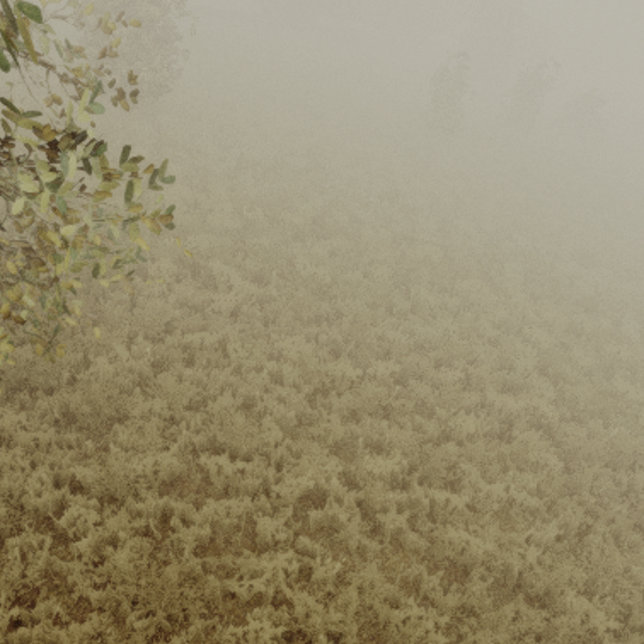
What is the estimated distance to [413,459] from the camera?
7760 mm

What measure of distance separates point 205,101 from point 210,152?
5087 millimetres

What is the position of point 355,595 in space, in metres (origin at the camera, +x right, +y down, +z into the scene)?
(0.36, 2.85, 5.46)

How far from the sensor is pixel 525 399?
9285mm

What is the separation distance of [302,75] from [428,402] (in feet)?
75.5

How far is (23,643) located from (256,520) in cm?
260

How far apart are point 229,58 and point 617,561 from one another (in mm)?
27159

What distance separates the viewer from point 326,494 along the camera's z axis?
7162 mm

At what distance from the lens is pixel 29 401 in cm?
757

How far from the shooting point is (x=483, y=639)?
5.44 metres

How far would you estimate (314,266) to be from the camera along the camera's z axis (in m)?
11.3

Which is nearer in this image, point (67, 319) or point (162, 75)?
point (67, 319)

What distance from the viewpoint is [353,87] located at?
1107 inches

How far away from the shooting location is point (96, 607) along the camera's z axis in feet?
18.0

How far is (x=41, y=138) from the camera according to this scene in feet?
10.4

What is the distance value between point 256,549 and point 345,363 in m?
3.86

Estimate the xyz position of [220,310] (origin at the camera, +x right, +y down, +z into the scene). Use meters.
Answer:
(-1.75, -0.16, 9.89)

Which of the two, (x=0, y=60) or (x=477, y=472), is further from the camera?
(x=477, y=472)

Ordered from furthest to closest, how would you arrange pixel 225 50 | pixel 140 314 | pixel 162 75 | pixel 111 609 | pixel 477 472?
pixel 225 50 → pixel 162 75 → pixel 140 314 → pixel 477 472 → pixel 111 609

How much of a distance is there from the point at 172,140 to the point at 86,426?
34.0ft

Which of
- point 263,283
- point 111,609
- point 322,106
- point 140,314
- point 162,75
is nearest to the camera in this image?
point 111,609

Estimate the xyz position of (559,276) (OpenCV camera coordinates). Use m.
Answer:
(6.72, -1.24, 14.92)

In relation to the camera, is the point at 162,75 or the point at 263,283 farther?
the point at 162,75
